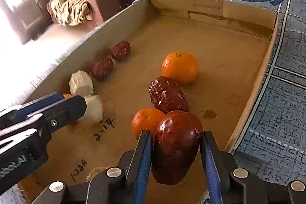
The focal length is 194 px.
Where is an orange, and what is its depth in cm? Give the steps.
Pixel: (146, 122)
Endpoints: (131, 127), (163, 113)
Apparent size = √((163 - 131)² + (127 - 113)²) = 35 px
Actual size ≈ 2.8 cm
Distance from the camera = focal length × actual size / apparent size = 194 × 2.8 / 35 = 15.5 cm
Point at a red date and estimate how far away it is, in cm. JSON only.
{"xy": [176, 145], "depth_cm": 10.6}
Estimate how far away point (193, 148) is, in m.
0.109
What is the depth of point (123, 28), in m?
0.270
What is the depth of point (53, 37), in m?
2.119
